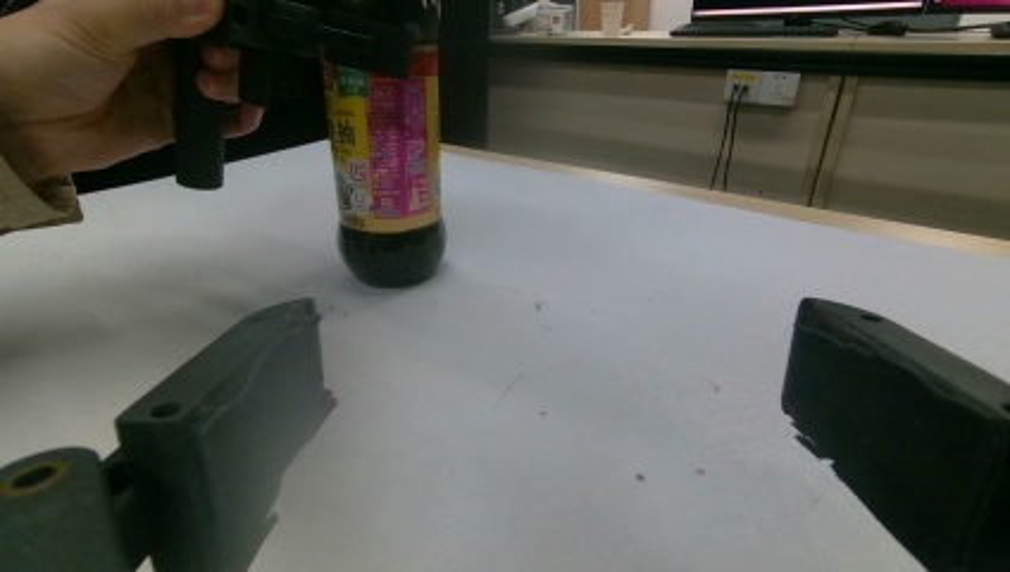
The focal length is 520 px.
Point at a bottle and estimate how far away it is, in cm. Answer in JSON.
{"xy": [379, 108], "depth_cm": 26.4}
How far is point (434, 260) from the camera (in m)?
0.32
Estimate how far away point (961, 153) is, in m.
1.18
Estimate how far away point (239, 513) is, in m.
0.07
